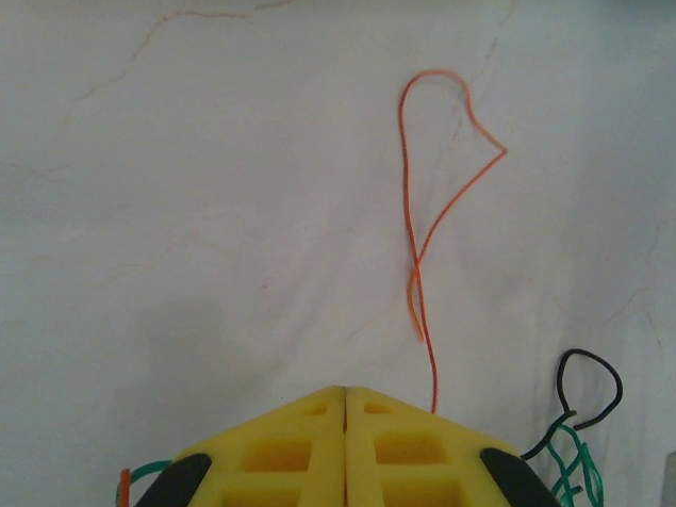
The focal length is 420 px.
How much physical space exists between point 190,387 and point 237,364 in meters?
0.020

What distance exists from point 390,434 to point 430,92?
20.4 centimetres

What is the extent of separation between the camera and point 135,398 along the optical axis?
6.29 inches

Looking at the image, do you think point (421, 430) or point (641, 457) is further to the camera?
point (641, 457)

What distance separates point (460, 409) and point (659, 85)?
284mm

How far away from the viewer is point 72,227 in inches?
6.36

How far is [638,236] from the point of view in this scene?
10.64 inches

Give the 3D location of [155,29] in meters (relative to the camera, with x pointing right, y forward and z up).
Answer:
(-0.081, 0.185, 0.100)

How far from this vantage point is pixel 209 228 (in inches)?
7.06

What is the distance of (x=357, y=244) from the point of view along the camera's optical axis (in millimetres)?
201

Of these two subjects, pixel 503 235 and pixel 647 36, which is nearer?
pixel 503 235

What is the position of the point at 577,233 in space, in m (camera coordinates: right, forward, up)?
(0.145, 0.252, 0.012)

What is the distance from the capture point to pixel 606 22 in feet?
0.965

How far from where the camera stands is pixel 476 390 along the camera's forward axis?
21.1 cm

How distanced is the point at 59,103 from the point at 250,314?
115mm

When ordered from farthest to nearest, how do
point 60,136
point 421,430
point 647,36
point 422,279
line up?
point 647,36 > point 422,279 > point 60,136 > point 421,430

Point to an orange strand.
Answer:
[411,210]

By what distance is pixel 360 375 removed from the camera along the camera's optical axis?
0.192 meters
